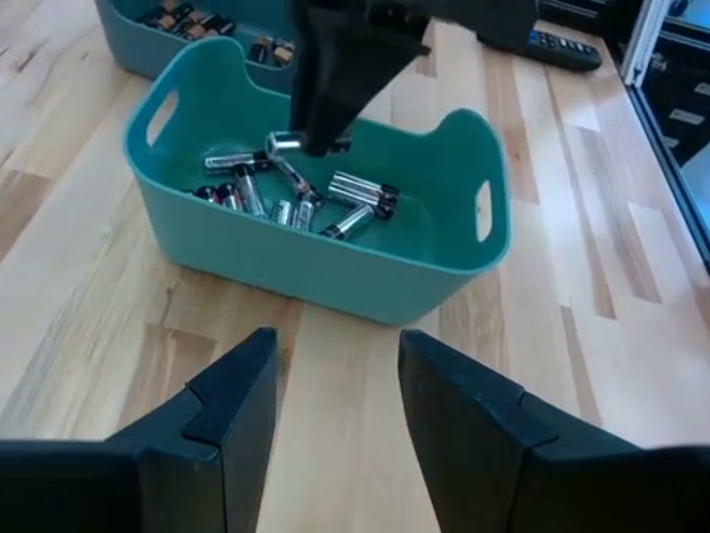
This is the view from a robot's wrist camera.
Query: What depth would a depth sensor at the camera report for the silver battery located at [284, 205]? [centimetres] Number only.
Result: 32.1
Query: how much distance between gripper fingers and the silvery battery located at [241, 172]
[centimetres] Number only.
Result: 24.5
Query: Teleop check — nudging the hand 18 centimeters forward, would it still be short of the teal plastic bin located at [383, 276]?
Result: no
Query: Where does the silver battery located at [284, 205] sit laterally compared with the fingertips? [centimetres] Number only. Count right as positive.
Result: -1.9
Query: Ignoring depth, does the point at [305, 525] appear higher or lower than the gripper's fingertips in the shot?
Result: lower
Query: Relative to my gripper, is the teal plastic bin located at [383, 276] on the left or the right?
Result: right
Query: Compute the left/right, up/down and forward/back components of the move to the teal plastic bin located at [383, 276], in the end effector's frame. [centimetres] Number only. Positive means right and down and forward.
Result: [3.4, 3.0, 13.4]
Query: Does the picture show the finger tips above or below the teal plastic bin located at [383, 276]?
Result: below
